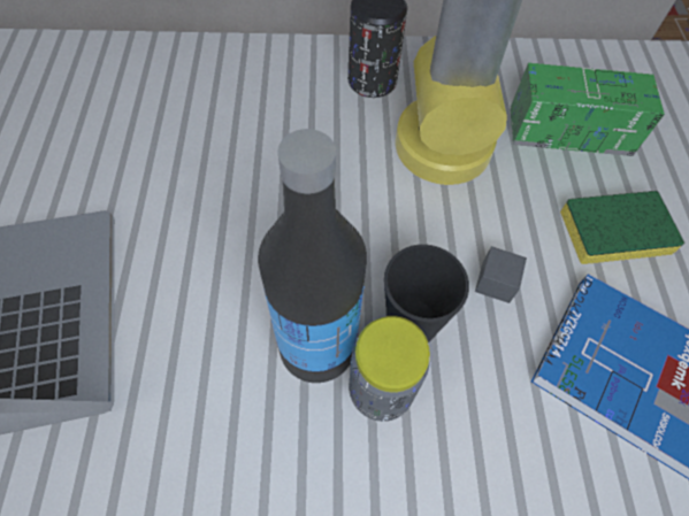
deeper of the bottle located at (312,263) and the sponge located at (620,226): sponge
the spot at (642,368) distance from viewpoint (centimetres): 51.9
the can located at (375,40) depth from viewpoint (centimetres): 61.6
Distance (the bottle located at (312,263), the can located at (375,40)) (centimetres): 37.9
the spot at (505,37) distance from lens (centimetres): 48.7
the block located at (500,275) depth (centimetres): 54.4
